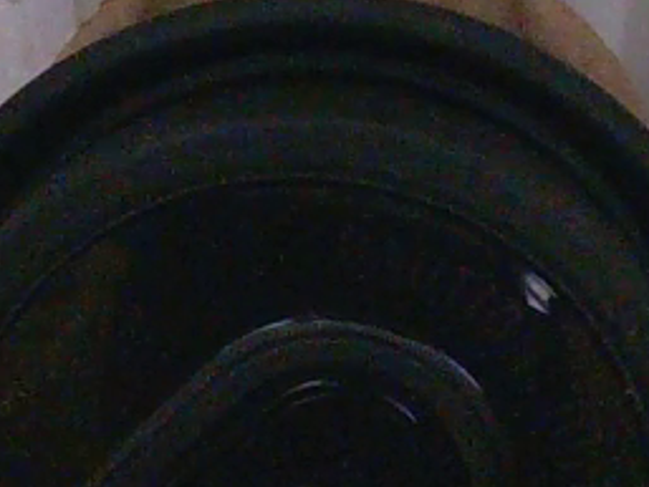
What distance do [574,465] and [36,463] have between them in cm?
4.3

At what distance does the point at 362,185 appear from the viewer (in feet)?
0.25

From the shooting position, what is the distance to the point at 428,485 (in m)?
0.08

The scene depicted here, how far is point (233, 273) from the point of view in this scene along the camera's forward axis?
0.258 feet

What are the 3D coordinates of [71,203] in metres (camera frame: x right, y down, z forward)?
(-0.020, -0.003, 0.078)

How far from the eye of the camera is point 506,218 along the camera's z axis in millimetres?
77

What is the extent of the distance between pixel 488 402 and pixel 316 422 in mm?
13

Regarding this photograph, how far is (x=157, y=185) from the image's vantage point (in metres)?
0.08

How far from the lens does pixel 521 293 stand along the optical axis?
78 millimetres

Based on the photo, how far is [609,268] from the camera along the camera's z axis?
0.08m

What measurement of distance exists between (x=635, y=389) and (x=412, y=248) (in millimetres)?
21

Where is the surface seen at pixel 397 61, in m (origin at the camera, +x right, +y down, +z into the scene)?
(0.007, -0.017, 0.091)

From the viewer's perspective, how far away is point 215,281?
7.9 cm

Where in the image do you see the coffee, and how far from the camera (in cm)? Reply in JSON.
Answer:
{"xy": [314, 389], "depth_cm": 7.8}
